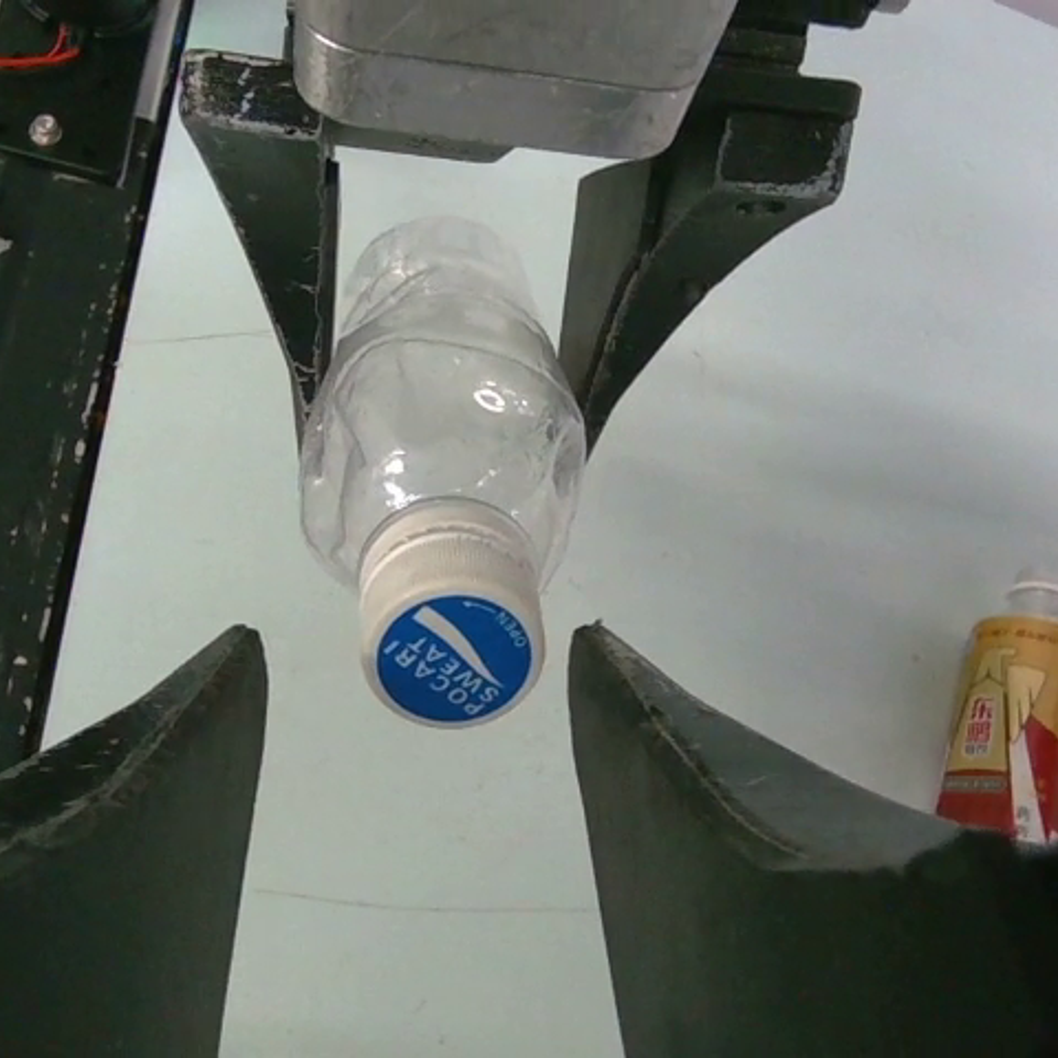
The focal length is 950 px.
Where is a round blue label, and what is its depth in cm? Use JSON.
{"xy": [459, 644], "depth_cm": 14.7}
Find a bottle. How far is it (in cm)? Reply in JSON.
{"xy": [1023, 772], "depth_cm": 46.6}
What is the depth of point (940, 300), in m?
0.616
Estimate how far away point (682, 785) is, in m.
0.084
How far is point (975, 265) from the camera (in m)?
0.636
